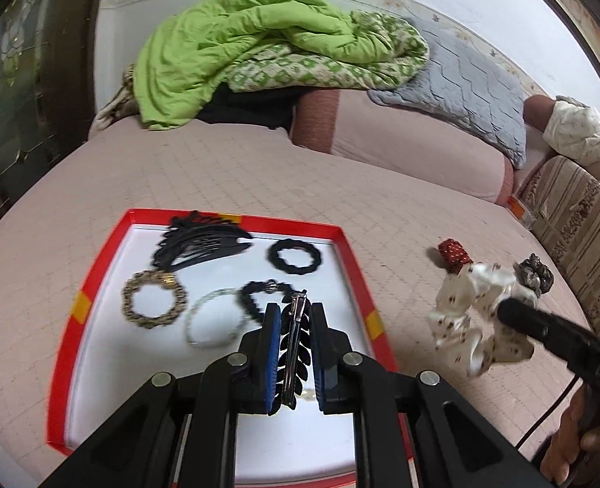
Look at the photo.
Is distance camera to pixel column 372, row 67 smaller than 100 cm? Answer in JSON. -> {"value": true}
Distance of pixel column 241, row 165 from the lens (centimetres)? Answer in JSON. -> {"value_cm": 43.5}
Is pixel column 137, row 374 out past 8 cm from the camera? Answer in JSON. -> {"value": true}
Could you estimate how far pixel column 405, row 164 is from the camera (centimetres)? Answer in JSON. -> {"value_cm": 62.3}
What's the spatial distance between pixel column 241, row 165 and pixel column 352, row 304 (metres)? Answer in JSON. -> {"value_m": 0.322}
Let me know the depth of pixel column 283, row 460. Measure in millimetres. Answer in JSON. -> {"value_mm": 125}
